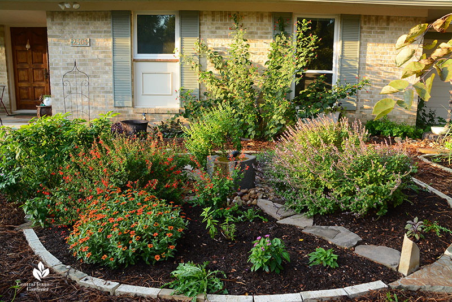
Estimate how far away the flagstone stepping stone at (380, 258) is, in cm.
312.7
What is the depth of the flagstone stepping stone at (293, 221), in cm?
374.4
